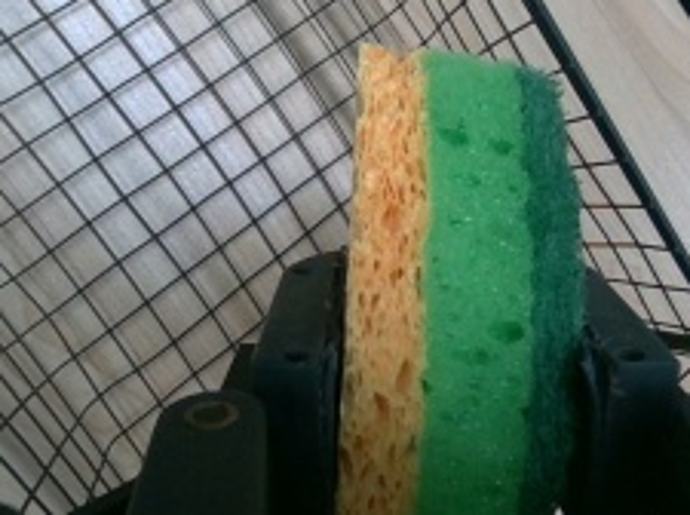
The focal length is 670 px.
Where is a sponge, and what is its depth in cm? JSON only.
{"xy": [464, 314], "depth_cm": 7.5}
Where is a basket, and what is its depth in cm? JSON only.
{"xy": [44, 105], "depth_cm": 18.2}
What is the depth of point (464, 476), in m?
0.074
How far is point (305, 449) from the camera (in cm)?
7.5
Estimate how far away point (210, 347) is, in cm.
19.5
